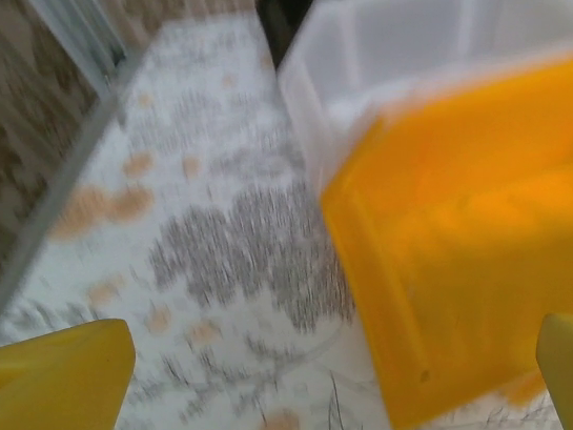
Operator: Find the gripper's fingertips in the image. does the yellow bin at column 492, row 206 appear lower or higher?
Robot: Higher
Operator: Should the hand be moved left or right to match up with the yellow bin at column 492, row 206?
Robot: right
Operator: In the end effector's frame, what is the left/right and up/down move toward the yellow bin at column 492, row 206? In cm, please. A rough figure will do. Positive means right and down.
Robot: (9, 4)
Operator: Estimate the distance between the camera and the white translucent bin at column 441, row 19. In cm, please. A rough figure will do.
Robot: 30
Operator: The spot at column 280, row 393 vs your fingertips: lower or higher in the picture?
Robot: Lower
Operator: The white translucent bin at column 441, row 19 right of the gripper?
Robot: Yes
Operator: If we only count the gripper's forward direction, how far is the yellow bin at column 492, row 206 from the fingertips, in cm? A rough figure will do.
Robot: 14
